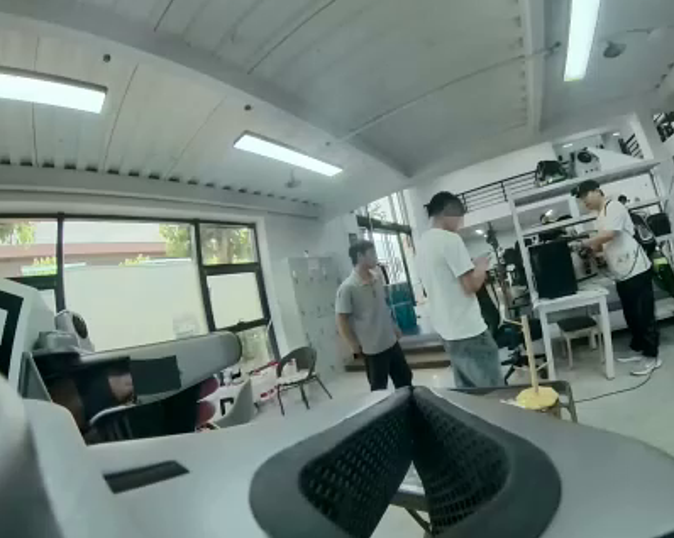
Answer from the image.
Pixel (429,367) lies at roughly 279.3 cm from the camera.
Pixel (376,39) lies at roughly 138.2 cm from the camera.
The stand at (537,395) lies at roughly 66.3 cm from the camera.
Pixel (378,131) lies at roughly 248.4 cm from the camera.
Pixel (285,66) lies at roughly 158.0 cm from the camera.
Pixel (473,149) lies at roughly 285.6 cm from the camera.
